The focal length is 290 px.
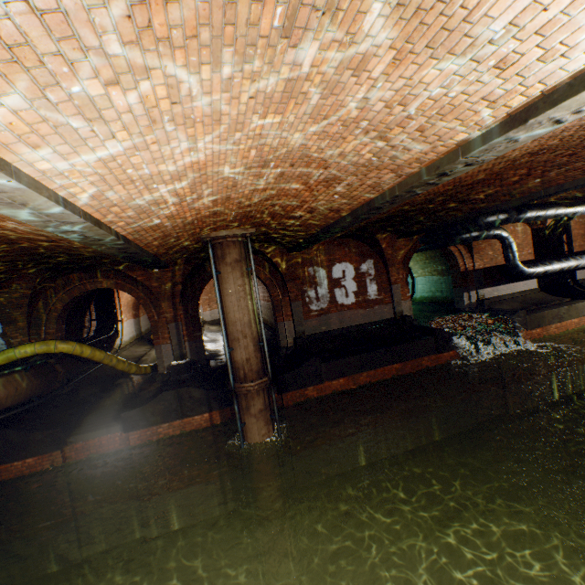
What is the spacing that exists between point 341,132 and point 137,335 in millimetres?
24771

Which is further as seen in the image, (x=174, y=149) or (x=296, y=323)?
(x=296, y=323)

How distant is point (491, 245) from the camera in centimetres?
1576

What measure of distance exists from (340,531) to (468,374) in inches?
315

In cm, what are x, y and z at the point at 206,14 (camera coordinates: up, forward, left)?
(160, 168, 50)

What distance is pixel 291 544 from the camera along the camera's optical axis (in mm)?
8703

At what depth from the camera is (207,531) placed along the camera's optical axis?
31.3 ft

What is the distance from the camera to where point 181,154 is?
10.5 ft

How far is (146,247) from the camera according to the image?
266 inches

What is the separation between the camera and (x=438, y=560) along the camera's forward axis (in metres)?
8.30

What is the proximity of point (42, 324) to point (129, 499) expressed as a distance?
670 cm

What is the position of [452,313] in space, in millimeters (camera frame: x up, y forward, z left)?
(-1195, 16266, -8870)

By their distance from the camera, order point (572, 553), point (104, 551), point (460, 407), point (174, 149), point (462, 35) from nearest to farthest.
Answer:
point (462, 35) < point (174, 149) < point (572, 553) < point (104, 551) < point (460, 407)

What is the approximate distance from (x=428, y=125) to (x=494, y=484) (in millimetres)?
12632

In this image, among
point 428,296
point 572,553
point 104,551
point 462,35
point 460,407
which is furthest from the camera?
point 428,296

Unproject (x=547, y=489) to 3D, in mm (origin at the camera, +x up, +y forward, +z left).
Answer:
(-6729, 9992, -8728)

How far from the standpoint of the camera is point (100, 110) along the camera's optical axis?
215 centimetres

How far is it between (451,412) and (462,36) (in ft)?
44.4

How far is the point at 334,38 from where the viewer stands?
2023 mm

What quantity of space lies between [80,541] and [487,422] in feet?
51.2

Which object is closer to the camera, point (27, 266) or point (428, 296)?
point (27, 266)

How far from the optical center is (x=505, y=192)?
24.5ft

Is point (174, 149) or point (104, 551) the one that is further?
point (104, 551)
